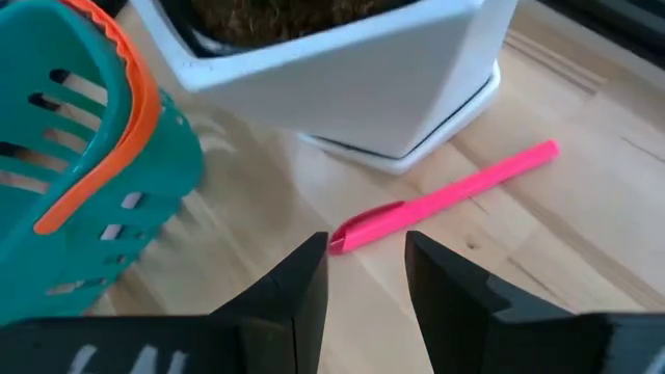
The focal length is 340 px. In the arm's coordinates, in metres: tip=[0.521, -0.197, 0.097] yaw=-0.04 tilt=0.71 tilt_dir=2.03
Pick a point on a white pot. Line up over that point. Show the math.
White pot: pixel (377, 84)
Where the gripper would land: (420, 257)
Error right in the image: about 0.009 m (measured parallel to the ground, though from here the point appears left of the landing spot)
Error up in the image: about 0.045 m
Image right, in the arm's axes = (cos(yaw), sin(yaw)) = (cos(-0.04), sin(-0.04)) = (0.999, -0.040)
Image up, in the arm's axes = (-sin(yaw), cos(yaw)) = (0.040, 0.999)
Move = error right * image right + error up * image up = 0.009 * (0.999, -0.040) + 0.045 * (0.040, 0.999) = (0.011, 0.045) m
New position = tip + move = (0.521, -0.197) + (0.011, 0.045) = (0.532, -0.152) m
Distance to move = sqrt(0.011^2 + 0.045^2) = 0.046 m
Lined up before moving (within 0.02 m)? 0.046 >= 0.02, so no
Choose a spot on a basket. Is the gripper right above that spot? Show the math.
Basket: pixel (90, 211)
Where the gripper would land: (420, 257)
Error right in the image: about -0.162 m
Error up in the image: about 0.023 m
Image right, in the arm's axes = (cos(yaw), sin(yaw)) = (cos(-0.04), sin(-0.04)) = (0.999, -0.040)
Image up, in the arm's axes = (-sin(yaw), cos(yaw)) = (0.040, 0.999)
Move = error right * image right + error up * image up = -0.162 * (0.999, -0.040) + 0.023 * (0.040, 0.999) = (-0.161, 0.029) m
New position = tip + move = (0.521, -0.197) + (-0.161, 0.029) = (0.360, -0.168) m
Distance to move = sqrt((-0.161)^2 + 0.029^2) = 0.164 m
Lined up (within 0.02 m)? 0.164 >= 0.02, so no
